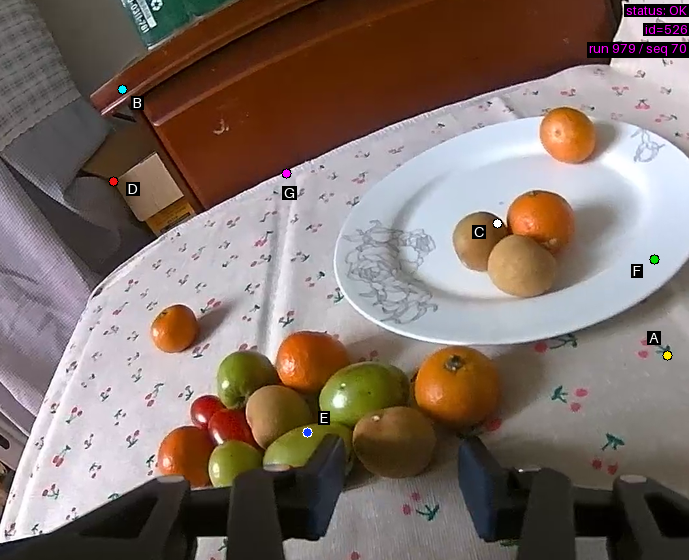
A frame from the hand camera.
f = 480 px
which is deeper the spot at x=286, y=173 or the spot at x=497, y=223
The spot at x=286, y=173
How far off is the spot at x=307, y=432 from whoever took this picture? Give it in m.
Approx. 0.177 m
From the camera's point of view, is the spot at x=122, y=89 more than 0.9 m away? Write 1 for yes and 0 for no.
0
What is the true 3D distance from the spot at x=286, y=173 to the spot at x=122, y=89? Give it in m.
Approx. 0.177 m
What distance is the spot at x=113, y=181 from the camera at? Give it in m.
Approx. 0.608 m
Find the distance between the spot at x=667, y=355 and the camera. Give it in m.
Approx. 0.152 m
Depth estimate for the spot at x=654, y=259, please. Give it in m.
Approx. 0.177 m
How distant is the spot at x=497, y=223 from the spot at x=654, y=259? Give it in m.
Approx. 0.074 m
